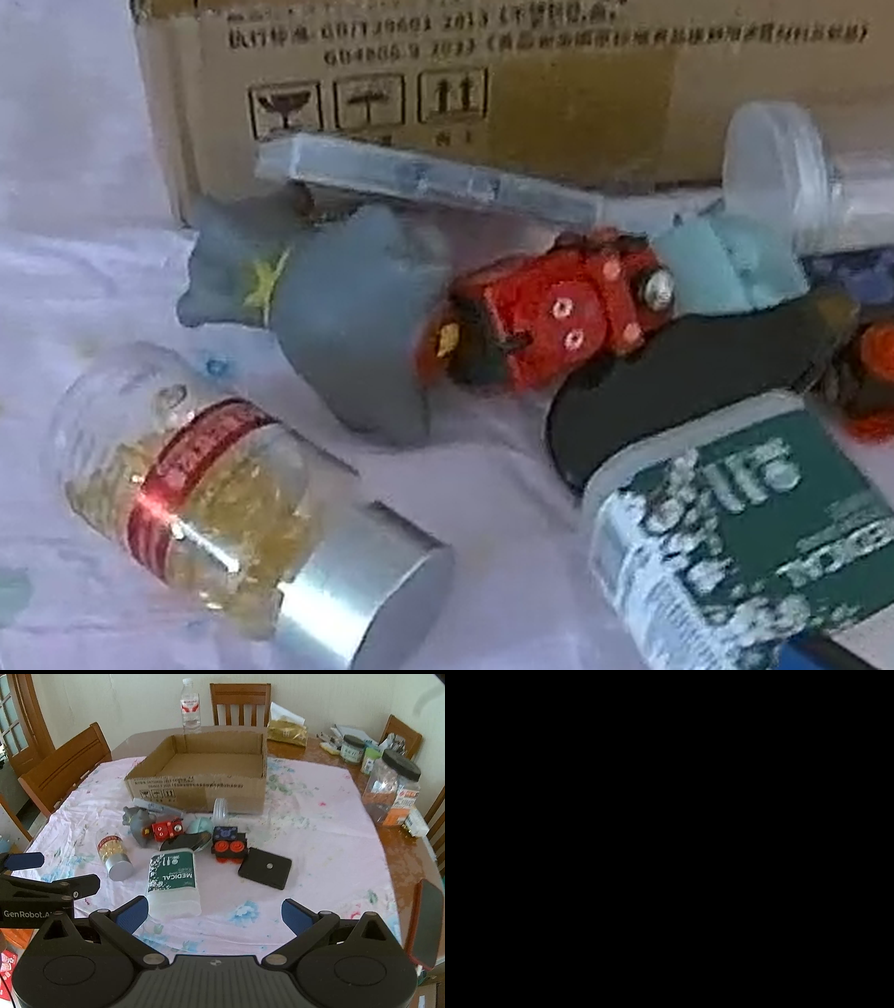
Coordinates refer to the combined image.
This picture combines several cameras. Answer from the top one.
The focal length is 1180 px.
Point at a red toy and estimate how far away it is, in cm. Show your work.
Location: (550, 315)
Edges: (433, 358), (662, 273)
Size in the image = sqrt((662 - 433)**2 + (358 - 273)**2) = 244 px
Physical size ~ 6.1 cm
Depth = focal length * physical size / size in the image = 1180 * 6.1 / 244 = 29.5 cm
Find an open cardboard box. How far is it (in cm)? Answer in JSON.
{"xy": [526, 62], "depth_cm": 33.0}
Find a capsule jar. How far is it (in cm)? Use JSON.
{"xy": [242, 512], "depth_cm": 24.7}
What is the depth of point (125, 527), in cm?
25.9
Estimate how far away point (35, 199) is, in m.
0.370
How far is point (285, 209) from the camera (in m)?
0.308
